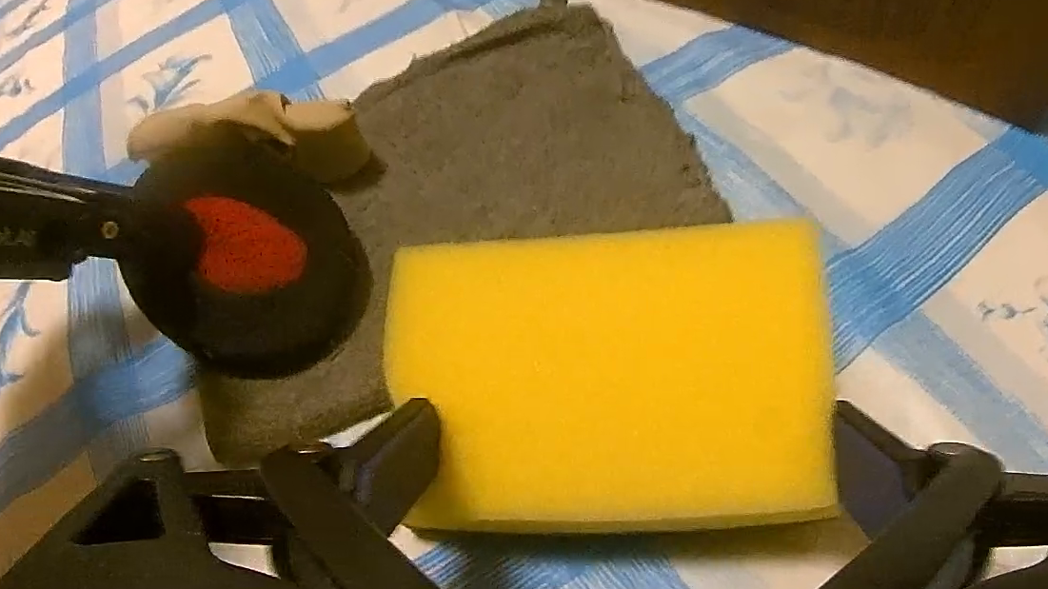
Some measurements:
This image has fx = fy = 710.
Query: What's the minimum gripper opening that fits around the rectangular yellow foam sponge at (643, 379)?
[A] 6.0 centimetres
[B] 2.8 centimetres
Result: A
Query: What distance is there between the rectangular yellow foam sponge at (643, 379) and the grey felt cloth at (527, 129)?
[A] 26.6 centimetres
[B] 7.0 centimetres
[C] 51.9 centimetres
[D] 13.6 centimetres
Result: D
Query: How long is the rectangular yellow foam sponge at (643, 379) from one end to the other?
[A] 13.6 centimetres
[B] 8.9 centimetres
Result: B
